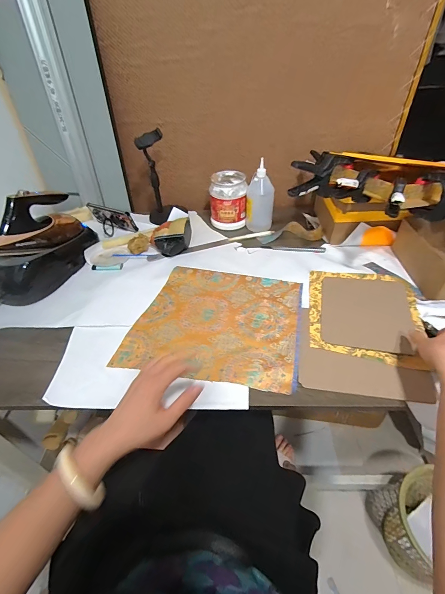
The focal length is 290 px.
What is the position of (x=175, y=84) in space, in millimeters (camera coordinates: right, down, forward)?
(-129, -586, 812)

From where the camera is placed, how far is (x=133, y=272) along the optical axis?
75.3 centimetres

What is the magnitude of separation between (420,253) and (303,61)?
1.889 ft

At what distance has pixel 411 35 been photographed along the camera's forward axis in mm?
702

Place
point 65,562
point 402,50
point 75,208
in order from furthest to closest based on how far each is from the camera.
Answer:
point 75,208 → point 402,50 → point 65,562

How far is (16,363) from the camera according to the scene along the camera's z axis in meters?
0.565

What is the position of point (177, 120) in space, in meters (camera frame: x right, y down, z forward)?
(-0.130, -0.513, 0.854)

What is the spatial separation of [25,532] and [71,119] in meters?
0.933

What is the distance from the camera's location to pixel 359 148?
2.853 ft

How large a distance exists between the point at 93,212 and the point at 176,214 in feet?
0.851

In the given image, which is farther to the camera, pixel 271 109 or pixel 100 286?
pixel 271 109

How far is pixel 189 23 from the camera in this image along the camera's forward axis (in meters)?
0.737

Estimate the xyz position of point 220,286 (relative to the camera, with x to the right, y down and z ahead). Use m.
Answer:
(-0.006, -0.024, 0.697)

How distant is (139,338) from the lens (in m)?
0.593

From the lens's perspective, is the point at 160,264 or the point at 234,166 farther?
the point at 234,166

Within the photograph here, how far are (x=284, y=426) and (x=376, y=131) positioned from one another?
1036mm

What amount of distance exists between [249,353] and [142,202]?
69.8 centimetres

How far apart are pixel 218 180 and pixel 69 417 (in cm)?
76.7

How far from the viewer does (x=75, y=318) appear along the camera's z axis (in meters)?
0.630

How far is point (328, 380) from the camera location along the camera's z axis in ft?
1.658

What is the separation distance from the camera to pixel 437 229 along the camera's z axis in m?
0.722

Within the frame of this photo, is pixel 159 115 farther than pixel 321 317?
Yes

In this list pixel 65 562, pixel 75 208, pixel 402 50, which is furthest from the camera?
pixel 75 208
